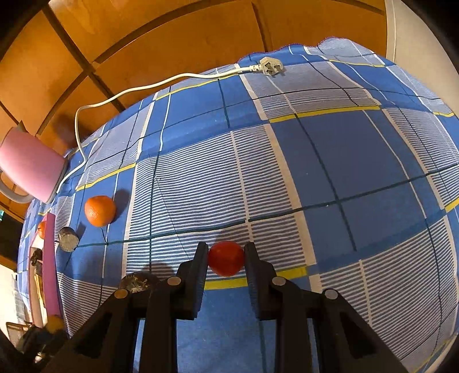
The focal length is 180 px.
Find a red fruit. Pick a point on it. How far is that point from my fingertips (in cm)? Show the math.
Where the fingertips would meet: at (227, 248), depth ≈ 12.9 cm
Red fruit: at (225, 258), depth ≈ 11.3 cm
Forward = object depth − fingertip depth = 11.3 − 12.9 = -1.6 cm
Right of the fingertips ≈ -0.1 cm
Down from the fingertips ≈ 0.2 cm
Straight-line distance = √(forward² + right² + down²) = √((-1.6)² + (-0.1)² + 0.2²) = 1.6 cm
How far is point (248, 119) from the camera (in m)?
0.188
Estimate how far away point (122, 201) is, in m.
0.193
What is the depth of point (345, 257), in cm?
10.1
